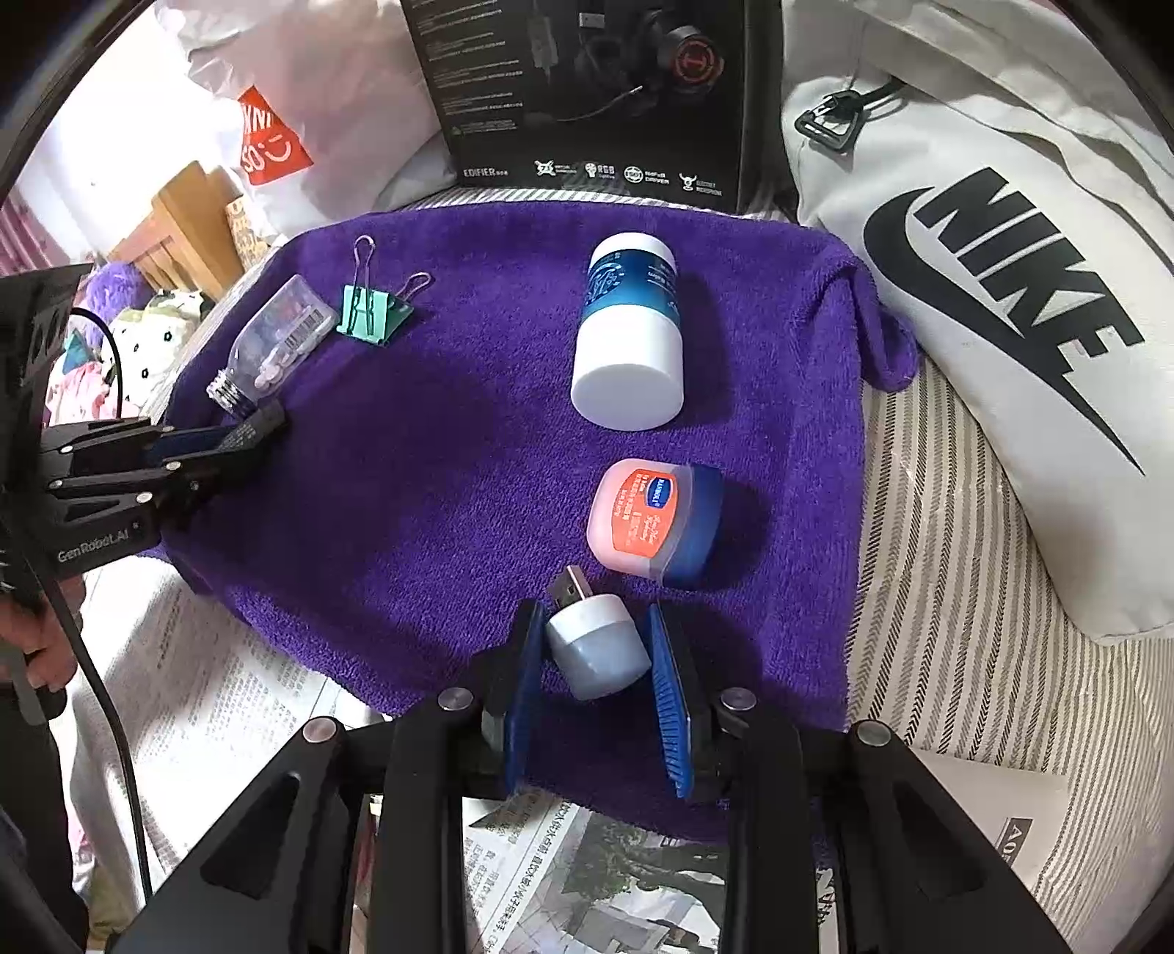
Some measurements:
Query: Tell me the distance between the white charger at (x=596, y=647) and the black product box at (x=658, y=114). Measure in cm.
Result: 26.1 centimetres
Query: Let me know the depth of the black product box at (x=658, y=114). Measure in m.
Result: 0.180 metres
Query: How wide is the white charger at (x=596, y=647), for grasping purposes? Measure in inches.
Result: 0.8 inches
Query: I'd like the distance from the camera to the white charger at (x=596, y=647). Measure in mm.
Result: 105 millimetres
